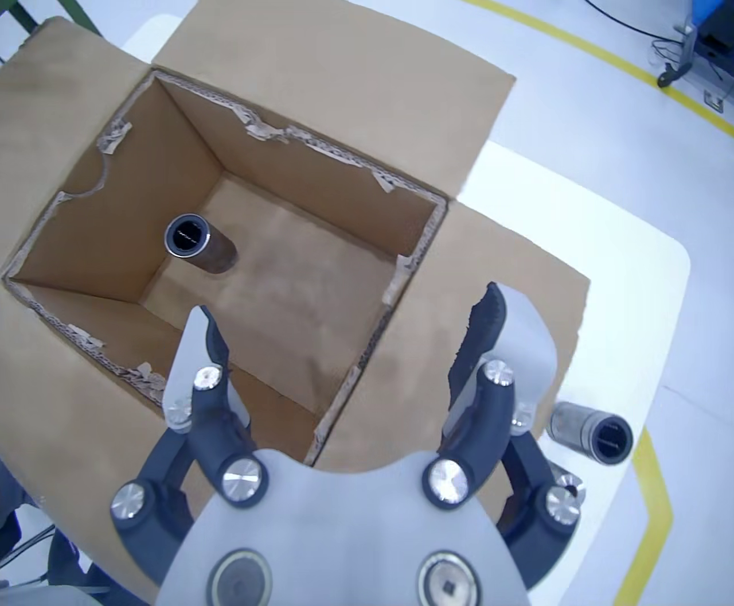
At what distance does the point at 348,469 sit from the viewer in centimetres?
17.2

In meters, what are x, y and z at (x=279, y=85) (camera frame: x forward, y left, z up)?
(0.218, 0.063, 0.170)

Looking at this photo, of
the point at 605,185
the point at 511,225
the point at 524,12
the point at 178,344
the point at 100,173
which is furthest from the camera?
the point at 524,12

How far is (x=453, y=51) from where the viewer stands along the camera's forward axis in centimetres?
21.1

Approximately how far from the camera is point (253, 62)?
0.729 feet

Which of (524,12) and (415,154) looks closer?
(415,154)

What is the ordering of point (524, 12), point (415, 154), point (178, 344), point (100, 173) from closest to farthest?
point (415, 154) < point (100, 173) < point (178, 344) < point (524, 12)

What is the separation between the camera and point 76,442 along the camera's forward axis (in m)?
0.176

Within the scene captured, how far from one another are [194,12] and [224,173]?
0.179m

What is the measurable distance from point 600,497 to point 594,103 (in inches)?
61.88

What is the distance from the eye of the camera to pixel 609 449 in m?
0.252

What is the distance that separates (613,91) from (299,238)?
67.47 inches

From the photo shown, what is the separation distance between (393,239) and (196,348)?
0.248 m

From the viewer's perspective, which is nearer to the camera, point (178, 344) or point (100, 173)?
point (100, 173)

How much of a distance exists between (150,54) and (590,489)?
0.920 meters

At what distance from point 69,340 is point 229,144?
0.236 metres

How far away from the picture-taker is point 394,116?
0.683 feet

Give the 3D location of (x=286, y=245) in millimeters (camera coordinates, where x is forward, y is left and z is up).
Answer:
(358, 91, 60)

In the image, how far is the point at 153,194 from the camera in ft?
0.987

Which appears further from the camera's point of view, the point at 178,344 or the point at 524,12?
the point at 524,12

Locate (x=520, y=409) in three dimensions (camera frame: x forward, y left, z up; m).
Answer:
(0.074, -0.046, -0.033)

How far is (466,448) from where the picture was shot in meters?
0.061

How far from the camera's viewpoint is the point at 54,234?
226 mm
